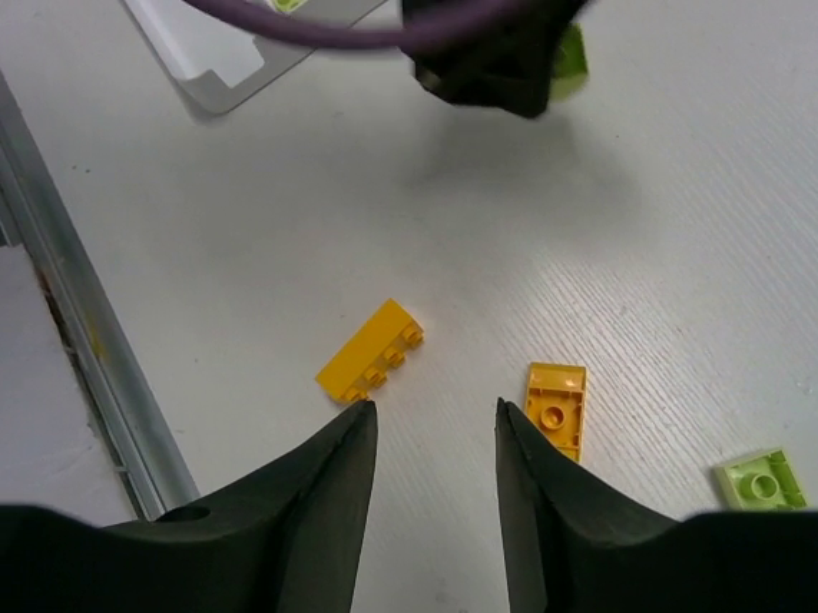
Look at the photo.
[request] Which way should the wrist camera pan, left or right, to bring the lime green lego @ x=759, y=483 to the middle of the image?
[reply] right
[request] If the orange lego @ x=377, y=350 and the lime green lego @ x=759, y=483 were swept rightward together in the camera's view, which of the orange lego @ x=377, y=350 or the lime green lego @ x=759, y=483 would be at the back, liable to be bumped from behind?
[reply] the orange lego
